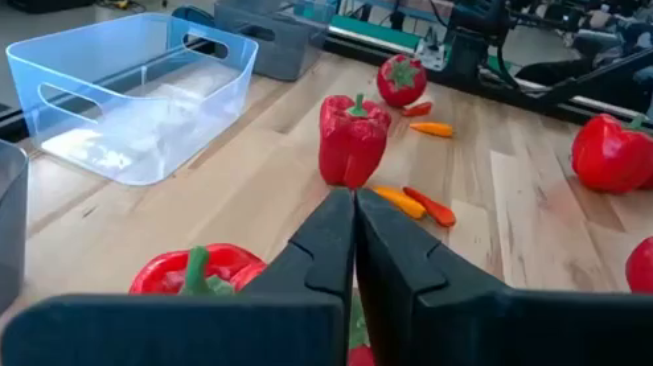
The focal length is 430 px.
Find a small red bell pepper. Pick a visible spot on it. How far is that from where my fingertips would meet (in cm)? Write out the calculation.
Where the fingertips would meet: pixel (357, 210), depth: about 11.0 cm
Small red bell pepper: pixel (615, 152), depth: about 45.5 cm
Forward = object depth - fingertip depth = 45.5 - 11.0 = 34.5 cm
Right of the fingertips: about 30.9 cm
Down from the fingertips: about -0.1 cm
Straight-line distance = sqrt(forward^2 + right^2 + down^2) = sqrt(34.5^2 + 30.9^2 + (-0.1)^2) = 46.3 cm
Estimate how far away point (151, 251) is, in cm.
28.1
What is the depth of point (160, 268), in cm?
18.9
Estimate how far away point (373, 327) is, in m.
0.082
